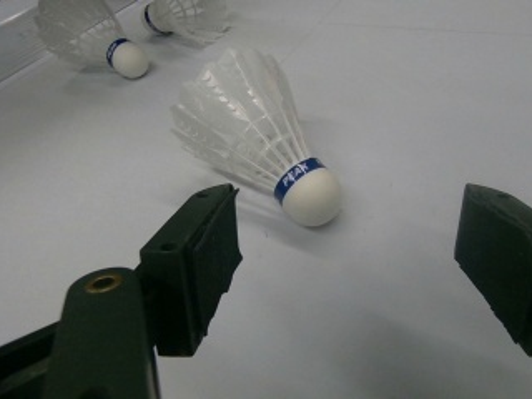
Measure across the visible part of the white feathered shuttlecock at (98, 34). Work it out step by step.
Actual size ≈ 7.6 cm
Endpoints: (34, 18), (137, 45)
Size in the image = √((137 - 34)² + (45 - 18)²) = 106 px
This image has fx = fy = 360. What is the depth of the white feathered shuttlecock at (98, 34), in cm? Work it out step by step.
Depth = focal length · actual size / size in the image = 360 · 7.6 / 106 = 25.8 cm
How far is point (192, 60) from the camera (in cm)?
29.0
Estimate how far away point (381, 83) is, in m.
0.226
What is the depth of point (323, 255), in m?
0.150
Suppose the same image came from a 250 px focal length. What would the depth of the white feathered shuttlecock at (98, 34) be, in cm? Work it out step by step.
Depth = focal length · actual size / size in the image = 250 · 7.6 / 106 = 17.9 cm
